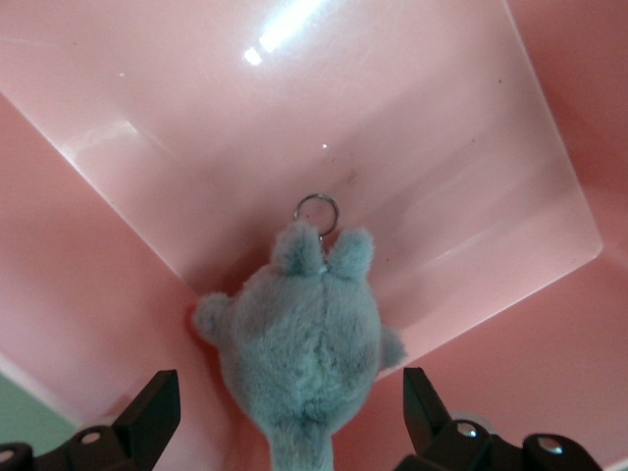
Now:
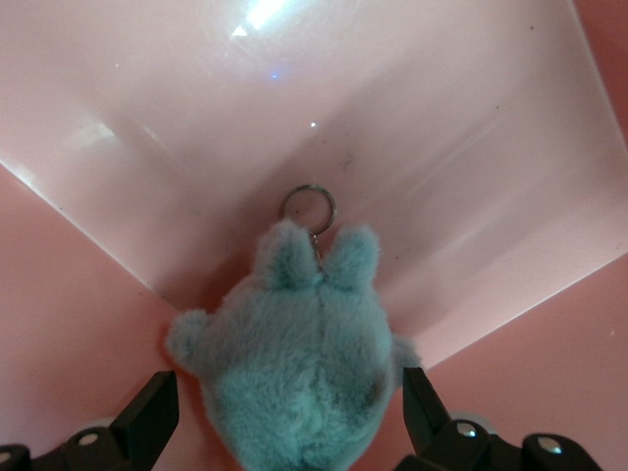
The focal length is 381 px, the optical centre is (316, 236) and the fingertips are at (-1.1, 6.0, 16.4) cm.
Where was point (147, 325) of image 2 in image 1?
[176, 304]
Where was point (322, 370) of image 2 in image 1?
[324, 339]
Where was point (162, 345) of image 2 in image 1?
[189, 321]
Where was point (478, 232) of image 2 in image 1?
[457, 243]
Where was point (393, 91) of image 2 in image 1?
[390, 124]
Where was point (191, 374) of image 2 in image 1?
[213, 345]
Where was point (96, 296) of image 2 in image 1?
[137, 276]
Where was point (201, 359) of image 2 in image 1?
[223, 331]
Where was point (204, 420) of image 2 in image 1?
[222, 386]
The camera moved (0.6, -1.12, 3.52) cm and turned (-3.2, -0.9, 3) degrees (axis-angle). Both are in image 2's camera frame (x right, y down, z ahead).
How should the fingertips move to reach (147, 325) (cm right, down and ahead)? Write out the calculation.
Same point in image 1: (176, 304)
Lens distortion: small
With the camera's turn undone = (176, 304) rotated by (3.2, 0.9, -3) degrees = (187, 289)
Shift in x = 187 - 147 = 40 px
Pixels from centre = 187 - 316 = -129 px
Depth = (focal length * move right - pixels from centre * move ahead) / shift = (381 * 0.6 - (-129) * 3.52) / 40 = (228.6 - (-454.08)) / 40 = 682.68 / 40 = 17.1 cm
Right of the camera = (x - centre x) * depth / focal length = (147 - 316) * 17.1 / 381 = -7.6 cm
Down from the camera = (y - centre y) * depth / focal length = (325 - 236) * 17.1 / 381 = 4.0 cm
Offset = (right, down, depth) - fingertips = (-7.6, 4.0, 17.1) - (-1.1, 6.0, 16.4) = (-6.5, -2.0, 0.7) cm
Is that point where the fingertips would close? no
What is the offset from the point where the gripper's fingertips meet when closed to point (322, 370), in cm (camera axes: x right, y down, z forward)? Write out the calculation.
Same point in image 1: (324, 339)
Lens distortion: small
With the camera's turn undone = (324, 339) rotated by (3.2, 0.9, -3) degrees = (335, 316)
Shift in y = 316 - 370 = -54 px
Pixels from centre = 316 - 236 = 80 px
Depth = (focal length * move down - pixels from centre * move ahead) / shift = (381 * (-1.12) - 80 * 3.52) / (-54) = (-426.72 - 281.6) / (-54) = -708.32 / (-54) = 13.1 cm
Right of the camera = (x - centre x) * depth / focal length = (322 - 316) * 13.1 / 381 = 0.2 cm
Down from the camera = (y - centre y) * depth / focal length = (370 - 236) * 13.1 / 381 = 4.6 cm
Offset = (right, down, depth) - fingertips = (0.2, 4.6, 13.1) - (-1.1, 6.0, 16.4) = (1.3, -1.4, -3.3) cm
Is that point where the fingertips would close? maybe
